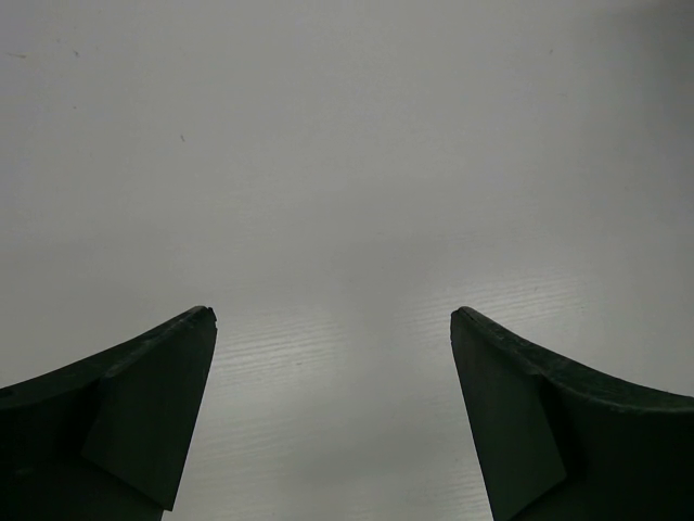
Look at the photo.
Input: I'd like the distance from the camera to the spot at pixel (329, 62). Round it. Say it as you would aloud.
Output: Forty centimetres
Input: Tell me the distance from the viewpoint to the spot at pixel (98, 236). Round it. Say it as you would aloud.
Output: Thirty-five centimetres
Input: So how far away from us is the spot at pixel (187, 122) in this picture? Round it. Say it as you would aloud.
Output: Thirty-eight centimetres
